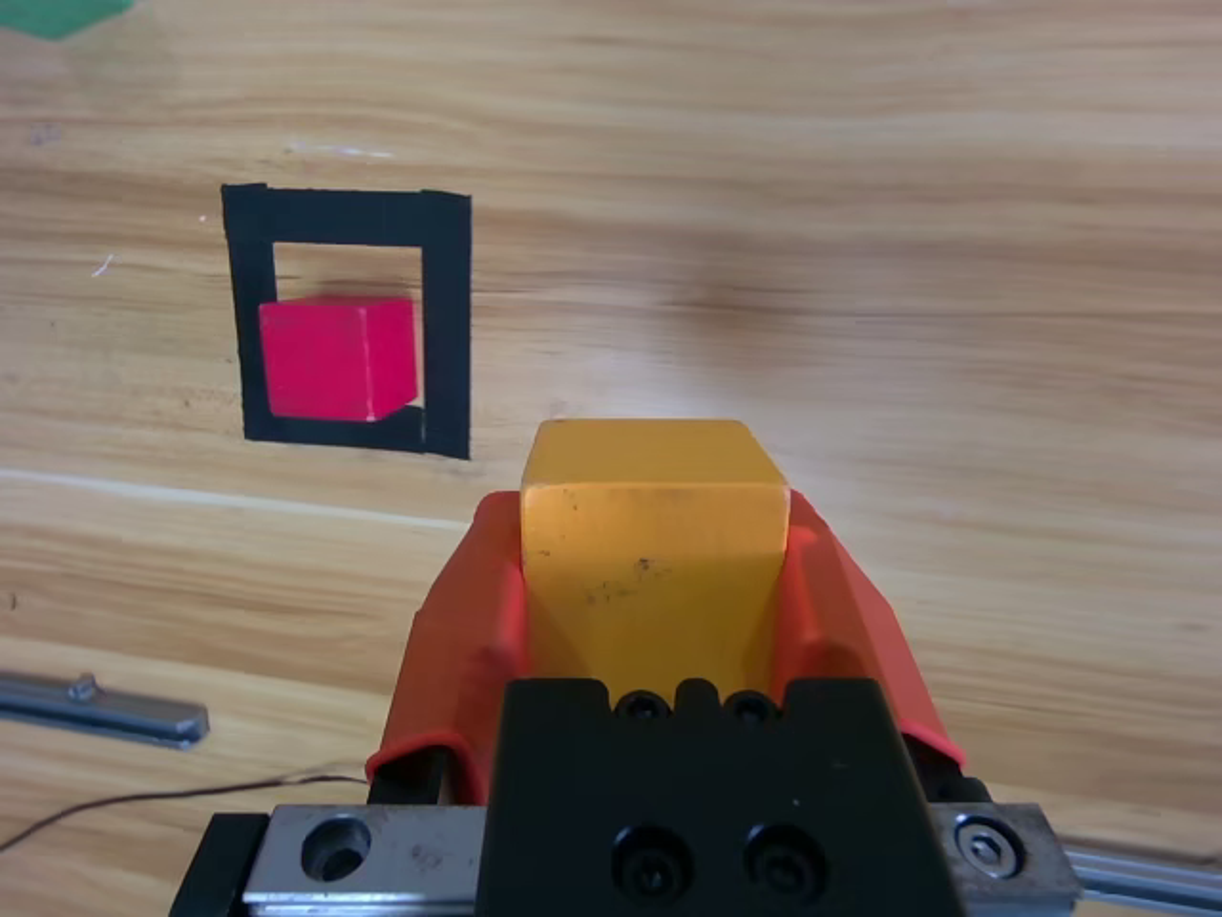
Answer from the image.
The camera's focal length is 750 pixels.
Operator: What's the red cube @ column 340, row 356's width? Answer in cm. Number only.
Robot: 5.5
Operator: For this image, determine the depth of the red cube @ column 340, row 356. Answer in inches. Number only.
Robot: 10.3
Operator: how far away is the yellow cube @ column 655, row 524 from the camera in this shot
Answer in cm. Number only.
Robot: 11.5
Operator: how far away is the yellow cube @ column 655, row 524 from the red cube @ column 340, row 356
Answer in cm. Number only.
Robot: 18.5
